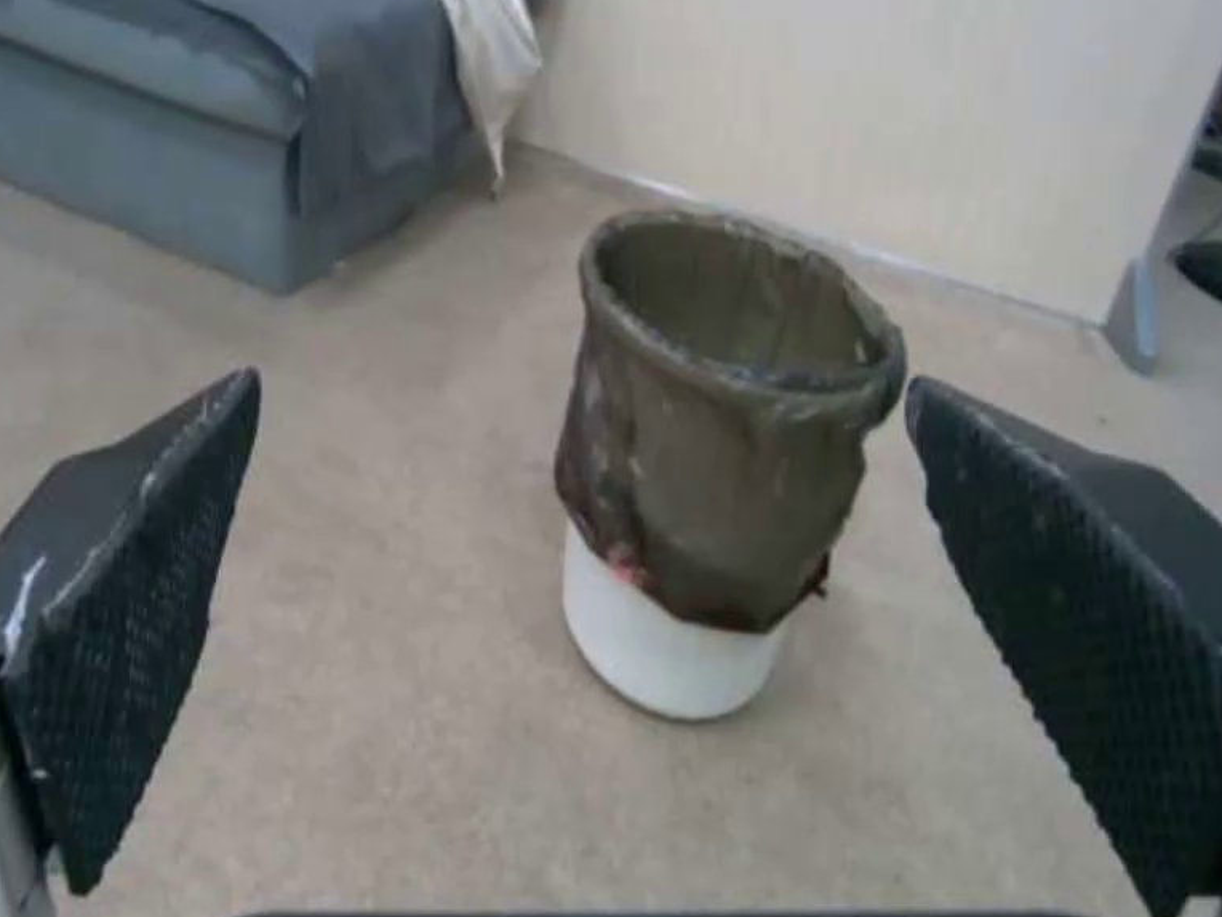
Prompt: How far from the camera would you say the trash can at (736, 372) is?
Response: Maybe 491 millimeters.

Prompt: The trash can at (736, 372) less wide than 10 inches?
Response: Yes

